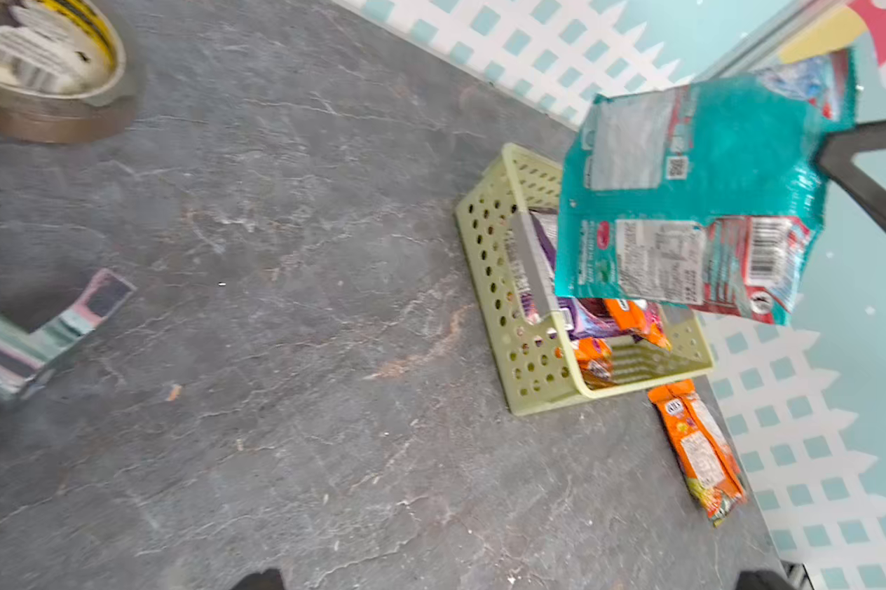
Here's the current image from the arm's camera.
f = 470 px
As the crow flies, the tape roll @ (x=6, y=102) to the chrome faucet @ (x=1, y=359) is 11.8 cm.
As the crow flies, the pale yellow-green basket @ (x=544, y=382) to the teal bag @ (x=693, y=190) is 16.7 cm.
The width across the teal bag @ (x=693, y=190) works out to 15.4 cm.
